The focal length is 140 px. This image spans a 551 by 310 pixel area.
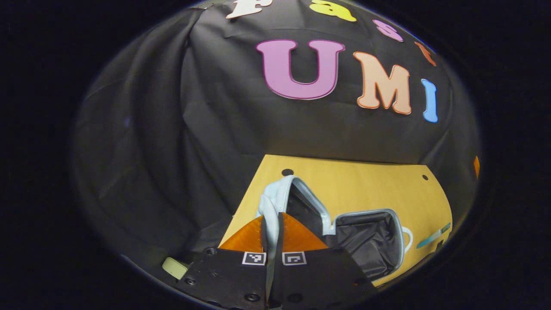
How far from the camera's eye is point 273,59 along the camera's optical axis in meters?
0.403

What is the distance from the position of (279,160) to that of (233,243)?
630mm

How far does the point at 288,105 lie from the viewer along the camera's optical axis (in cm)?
53.1

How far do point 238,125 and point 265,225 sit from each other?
0.603 m

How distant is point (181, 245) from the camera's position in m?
0.547

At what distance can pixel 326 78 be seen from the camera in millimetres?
413

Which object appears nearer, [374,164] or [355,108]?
[355,108]

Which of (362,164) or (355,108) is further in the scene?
(362,164)

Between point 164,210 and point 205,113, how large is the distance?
1.971 ft

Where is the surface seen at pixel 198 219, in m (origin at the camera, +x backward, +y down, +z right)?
(-0.713, 0.458, -0.495)

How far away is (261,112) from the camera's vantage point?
1.881 feet

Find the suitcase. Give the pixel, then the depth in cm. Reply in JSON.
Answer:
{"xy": [374, 241], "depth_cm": 26.3}

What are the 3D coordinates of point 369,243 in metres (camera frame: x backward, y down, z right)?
(-0.262, 0.300, 0.289)

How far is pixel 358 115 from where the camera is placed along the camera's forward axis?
0.489 meters

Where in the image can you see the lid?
(275,203)

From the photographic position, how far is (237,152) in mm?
743

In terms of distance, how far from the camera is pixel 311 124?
1.865 feet

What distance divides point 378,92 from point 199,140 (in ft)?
2.948

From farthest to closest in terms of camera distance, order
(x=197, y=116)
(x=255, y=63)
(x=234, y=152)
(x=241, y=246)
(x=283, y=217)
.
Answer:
(x=234, y=152), (x=197, y=116), (x=255, y=63), (x=283, y=217), (x=241, y=246)
